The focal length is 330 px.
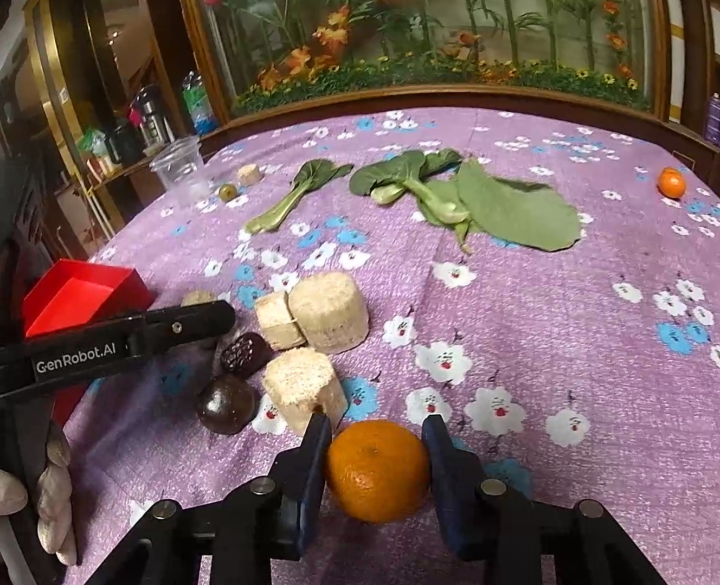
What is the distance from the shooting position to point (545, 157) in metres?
0.334

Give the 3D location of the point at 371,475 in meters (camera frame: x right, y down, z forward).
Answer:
(0.003, 0.053, 0.086)

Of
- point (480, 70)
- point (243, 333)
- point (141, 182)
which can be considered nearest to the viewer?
point (243, 333)

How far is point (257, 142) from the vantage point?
57.2 centimetres

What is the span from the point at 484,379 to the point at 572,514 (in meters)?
0.083

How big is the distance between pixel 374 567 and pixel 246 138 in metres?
0.732

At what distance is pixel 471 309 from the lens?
170mm

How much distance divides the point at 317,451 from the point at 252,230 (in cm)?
23.6

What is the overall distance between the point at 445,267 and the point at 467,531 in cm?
16.0

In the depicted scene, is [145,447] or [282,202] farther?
[282,202]

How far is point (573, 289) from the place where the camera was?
0.168 meters

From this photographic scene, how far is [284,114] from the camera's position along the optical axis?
1191mm

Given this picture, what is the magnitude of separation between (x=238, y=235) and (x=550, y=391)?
0.891 feet

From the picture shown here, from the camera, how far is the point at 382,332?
169 mm

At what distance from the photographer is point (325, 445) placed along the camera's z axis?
98mm

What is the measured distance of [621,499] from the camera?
8.0 cm

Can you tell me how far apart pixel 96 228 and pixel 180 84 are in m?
1.197

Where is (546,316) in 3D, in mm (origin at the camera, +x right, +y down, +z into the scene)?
(99, 10, 158)

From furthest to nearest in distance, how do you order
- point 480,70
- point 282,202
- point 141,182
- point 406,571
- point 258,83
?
point 141,182 > point 258,83 > point 480,70 > point 282,202 > point 406,571

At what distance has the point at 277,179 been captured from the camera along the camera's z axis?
385 mm

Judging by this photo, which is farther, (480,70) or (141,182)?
(141,182)

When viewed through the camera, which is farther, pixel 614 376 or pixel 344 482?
pixel 614 376

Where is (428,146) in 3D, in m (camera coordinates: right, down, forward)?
(0.084, -0.191, 0.393)
